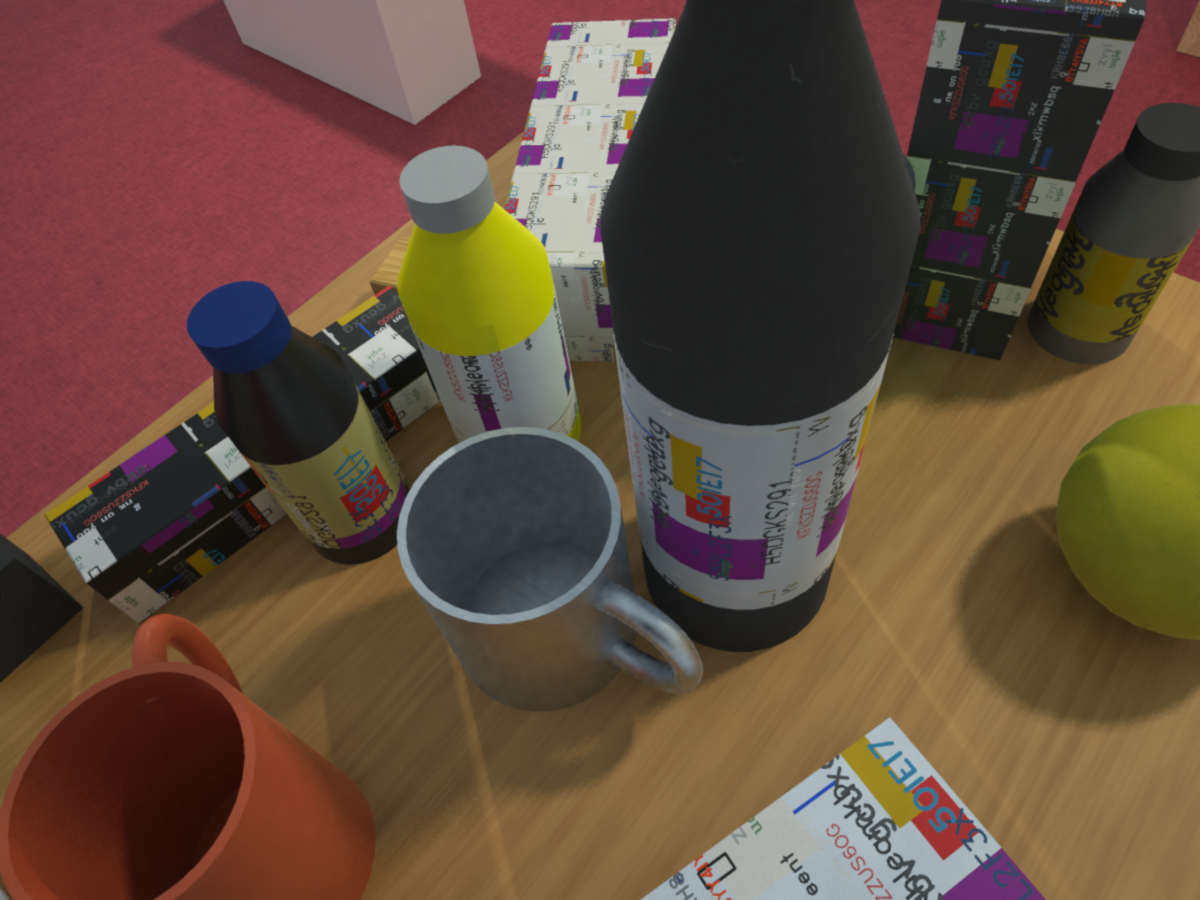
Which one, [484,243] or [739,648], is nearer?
[484,243]

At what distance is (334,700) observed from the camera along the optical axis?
34.6 cm

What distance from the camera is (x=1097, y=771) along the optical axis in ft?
0.994

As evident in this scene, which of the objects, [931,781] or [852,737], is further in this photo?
[852,737]

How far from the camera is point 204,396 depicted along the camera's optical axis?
0.447 m

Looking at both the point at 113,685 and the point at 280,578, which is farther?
the point at 280,578

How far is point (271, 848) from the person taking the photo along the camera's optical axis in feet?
0.788

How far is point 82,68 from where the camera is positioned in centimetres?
196.2

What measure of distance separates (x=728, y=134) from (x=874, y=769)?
0.718 ft

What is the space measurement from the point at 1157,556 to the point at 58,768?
34.2cm

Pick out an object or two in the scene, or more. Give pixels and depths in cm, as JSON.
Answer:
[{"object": "mug", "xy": [175, 790], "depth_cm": 29.7}]

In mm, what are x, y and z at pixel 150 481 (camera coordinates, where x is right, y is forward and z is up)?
(-190, 367, -13)

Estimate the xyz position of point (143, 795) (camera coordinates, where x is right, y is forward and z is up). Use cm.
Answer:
(-14.9, 28.3, -11.3)

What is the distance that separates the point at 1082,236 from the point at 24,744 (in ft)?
1.569

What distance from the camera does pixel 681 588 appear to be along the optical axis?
311mm

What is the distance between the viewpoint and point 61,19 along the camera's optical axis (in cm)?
210.6

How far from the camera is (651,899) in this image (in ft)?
0.906

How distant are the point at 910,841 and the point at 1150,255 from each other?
0.808 ft
